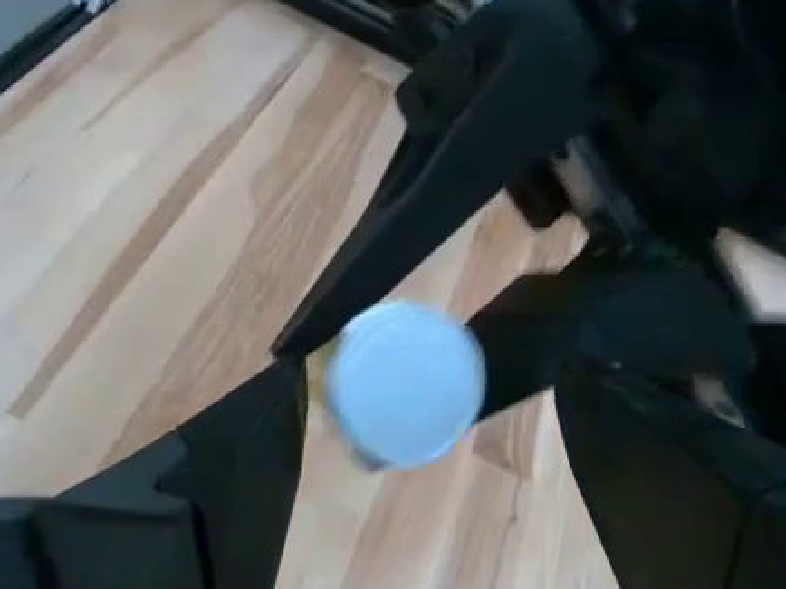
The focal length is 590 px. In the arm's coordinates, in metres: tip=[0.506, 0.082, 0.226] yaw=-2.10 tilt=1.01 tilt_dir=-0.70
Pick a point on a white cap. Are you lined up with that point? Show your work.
White cap: at (408, 366)
Going straight down, the gripper lands at: (433, 378)
Error right in the picture ≈ -0.008 m
Error up in the picture ≈ -0.004 m
Picture right, in the arm's axes = (cos(yaw), sin(yaw)) = (cos(-2.10), sin(-2.10)) = (-0.505, -0.863)
Picture up, in the arm's axes = (-sin(yaw), cos(yaw)) = (0.863, -0.505)
Move = error right × picture right + error up × picture up = -0.008 × (-0.505, -0.863) + (-0.004) × (0.863, -0.505) = (0.001, 0.009) m
Target = tip + move = (0.506, 0.082) + (0.001, 0.009) = (0.507, 0.091) m
Distance to move = √(0.001² + 0.009²) = 0.009 m
Lined up (within 0.02 m)? 0.009 < 0.02, so yes
